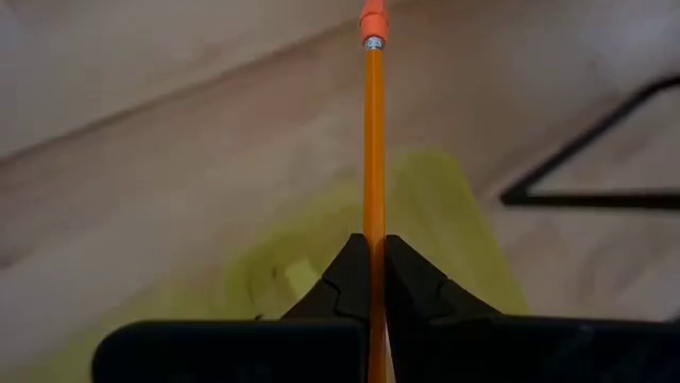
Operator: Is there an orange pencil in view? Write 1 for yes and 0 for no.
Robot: 1
